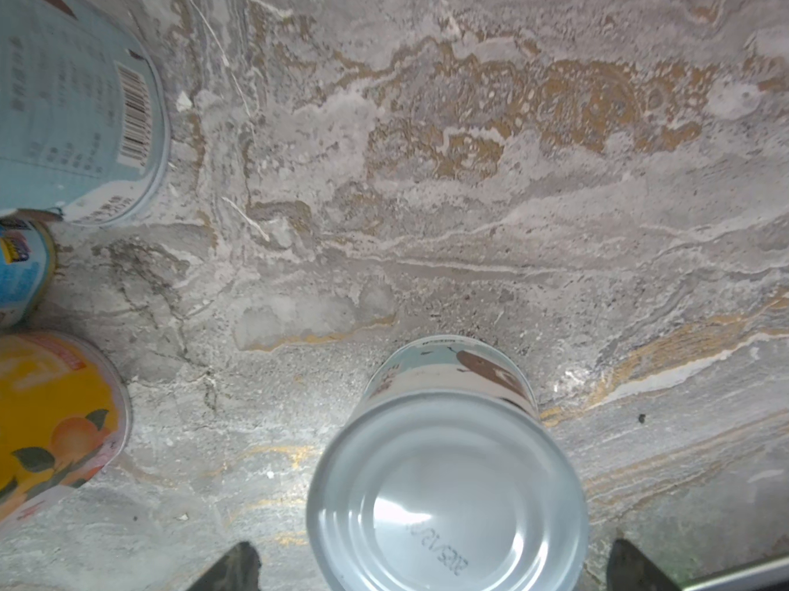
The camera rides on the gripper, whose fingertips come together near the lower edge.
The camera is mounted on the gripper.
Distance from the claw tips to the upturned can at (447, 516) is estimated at 1.2 centimetres.
